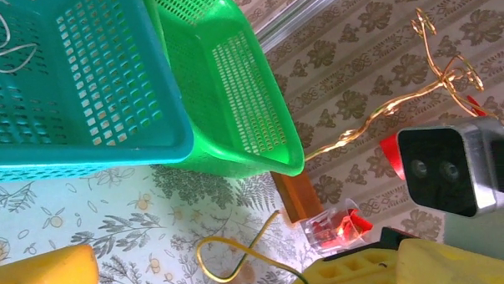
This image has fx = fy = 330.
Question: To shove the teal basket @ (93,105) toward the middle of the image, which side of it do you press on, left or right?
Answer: left

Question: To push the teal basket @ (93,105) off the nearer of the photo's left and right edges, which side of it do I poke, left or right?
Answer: right

